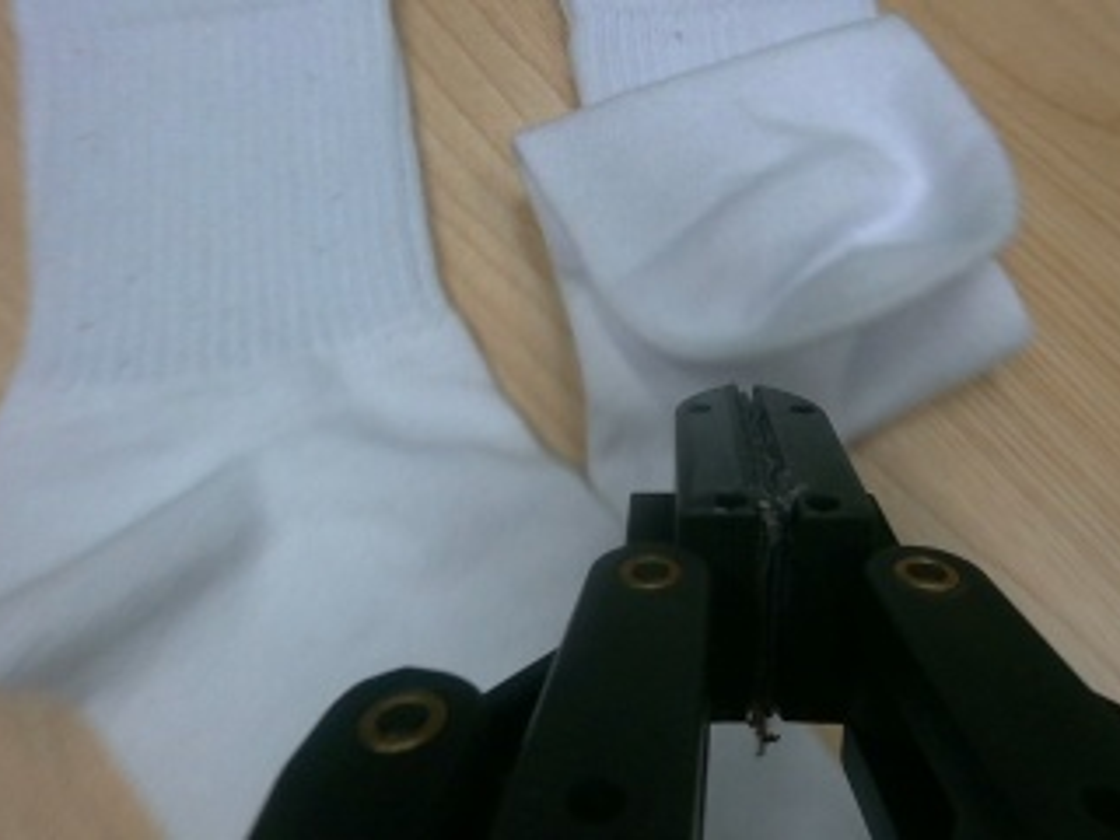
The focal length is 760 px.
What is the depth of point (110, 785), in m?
0.116
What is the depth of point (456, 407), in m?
0.135
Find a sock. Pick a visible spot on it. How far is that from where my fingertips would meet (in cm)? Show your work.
Where the fingertips would meet: pixel (726, 478), depth ~ 11.2 cm
Sock: pixel (285, 516), depth ~ 12.6 cm
Ahead = object depth - fingertip depth = 12.6 - 11.2 = 1.4 cm
Right of the fingertips ~ -7.2 cm
Down from the fingertips ~ 0.7 cm
Straight-line distance = sqrt(ahead**2 + right**2 + down**2) = sqrt(1.4**2 + (-7.2)**2 + 0.7**2) = 7.4 cm
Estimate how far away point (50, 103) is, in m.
0.149
